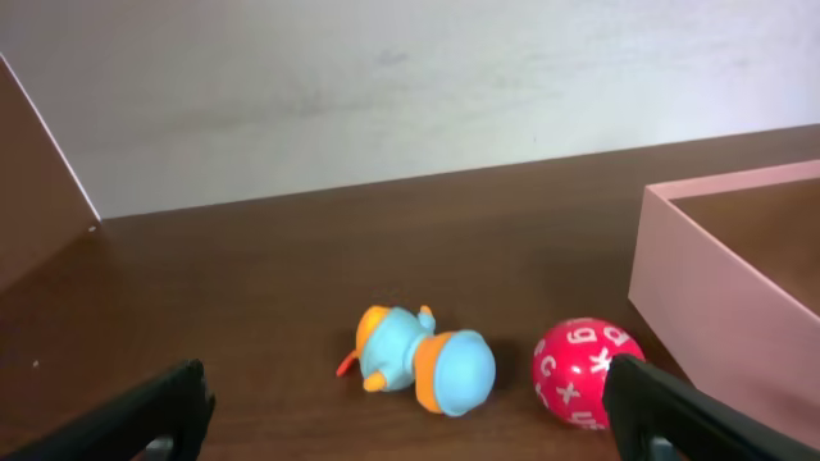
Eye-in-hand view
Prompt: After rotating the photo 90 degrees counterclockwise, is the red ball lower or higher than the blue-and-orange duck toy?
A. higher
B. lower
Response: A

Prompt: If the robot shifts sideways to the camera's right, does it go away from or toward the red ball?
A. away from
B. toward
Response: B

